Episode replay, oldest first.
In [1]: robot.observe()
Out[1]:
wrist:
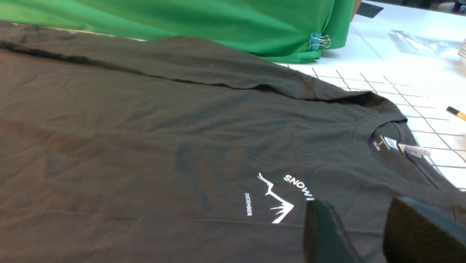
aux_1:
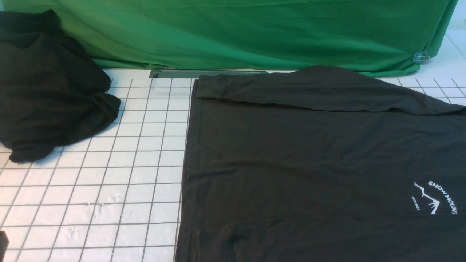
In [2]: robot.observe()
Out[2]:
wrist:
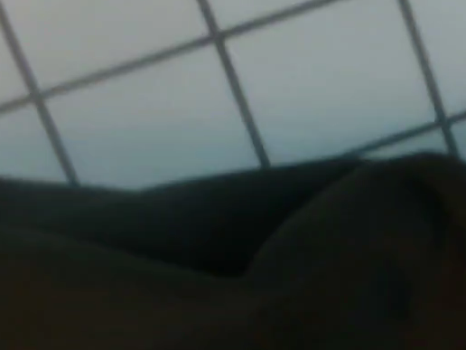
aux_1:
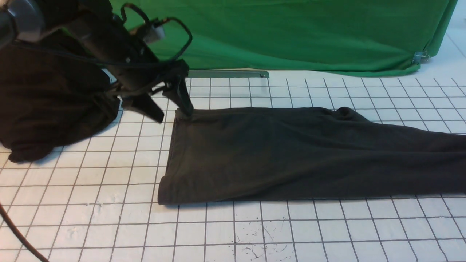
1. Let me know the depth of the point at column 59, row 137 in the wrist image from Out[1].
14.1 inches.
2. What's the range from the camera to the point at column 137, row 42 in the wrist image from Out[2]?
7.8 inches.
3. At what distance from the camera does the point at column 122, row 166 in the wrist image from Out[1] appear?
13.3 inches.
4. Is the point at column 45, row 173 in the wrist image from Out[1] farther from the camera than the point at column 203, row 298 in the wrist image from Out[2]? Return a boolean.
True
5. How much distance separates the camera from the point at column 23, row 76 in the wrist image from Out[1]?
17.7 inches.
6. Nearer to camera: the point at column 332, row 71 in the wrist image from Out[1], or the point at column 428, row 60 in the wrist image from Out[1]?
The point at column 332, row 71 in the wrist image from Out[1].
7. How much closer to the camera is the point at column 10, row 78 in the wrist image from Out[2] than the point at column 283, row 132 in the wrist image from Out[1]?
8.9 inches.
